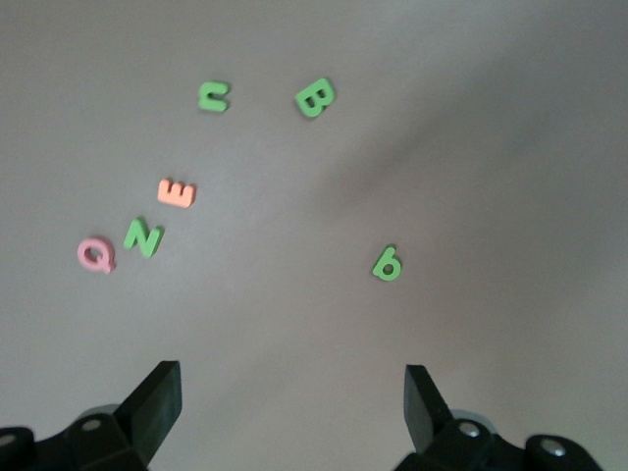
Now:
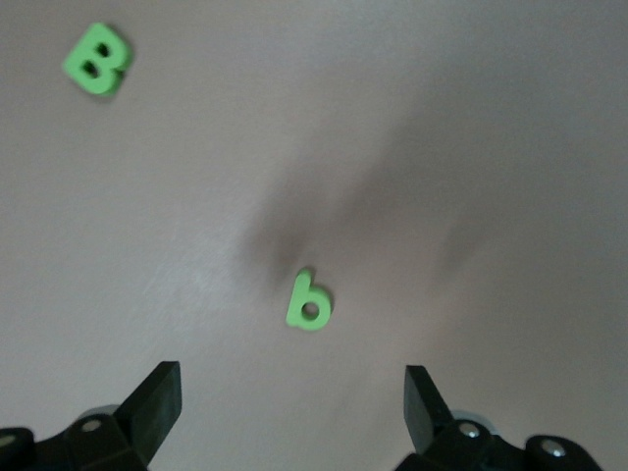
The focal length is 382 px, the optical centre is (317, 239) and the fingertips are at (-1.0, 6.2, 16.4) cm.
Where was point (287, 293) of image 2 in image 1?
[377, 256]
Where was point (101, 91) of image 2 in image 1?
[313, 116]
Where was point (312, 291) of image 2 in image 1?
[393, 258]
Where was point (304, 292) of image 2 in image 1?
[388, 258]
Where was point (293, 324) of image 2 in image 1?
[376, 274]
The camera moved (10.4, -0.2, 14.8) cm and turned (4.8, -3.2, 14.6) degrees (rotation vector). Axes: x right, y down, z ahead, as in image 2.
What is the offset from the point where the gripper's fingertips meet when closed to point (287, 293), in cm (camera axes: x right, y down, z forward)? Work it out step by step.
In image 1: (377, 256)
Lens distortion: small
Without the rotation = (377, 256) rotated by (-4.8, 3.2, -14.6) degrees = (406, 270)
Shift in x = 406 - 287 = 119 px
Pixels from centre = 406 - 317 = 89 px
Depth = (focal length · move right - pixels from centre · move ahead) / shift = (382 · 10.4 - 89 · 14.8) / 119 = (3972.8 - 1317.2) / 119 = 2655.6 / 119 = 22.3 cm
Right of the camera = (x - centre x) · depth / focal length = (287 - 317) · 22.3 / 382 = -1.8 cm
Down from the camera = (y - centre y) · depth / focal length = (293 - 239) · 22.3 / 382 = 3.2 cm
Offset = (right, down, depth) - fingertips = (-1.8, 3.2, 22.3) - (-1.0, 6.2, 16.4) = (-0.8, -3.0, 5.9) cm
Between the fingers? no
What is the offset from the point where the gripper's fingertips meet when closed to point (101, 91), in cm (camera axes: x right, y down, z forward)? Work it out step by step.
In image 1: (313, 116)
Lens distortion: small
Without the rotation = (313, 116) rotated by (-4.8, 3.2, -14.6) degrees = (308, 152)
Shift in x = 308 - 101 = 207 px
Pixels from centre = 308 - 317 = -9 px
Depth = (focal length · move right - pixels from centre · move ahead) / shift = (382 · 10.4 - (-9) · 14.8) / 207 = (3972.8 - (-133.2)) / 207 = 4106 / 207 = 19.8 cm
Right of the camera ≈ -11.3 cm
Down from the camera ≈ -7.8 cm
Offset = (right, down, depth) - fingertips = (-11.3, -7.8, 19.8) - (-1.0, 6.2, 16.4) = (-10.3, -14.0, 3.4) cm
Between the fingers? no
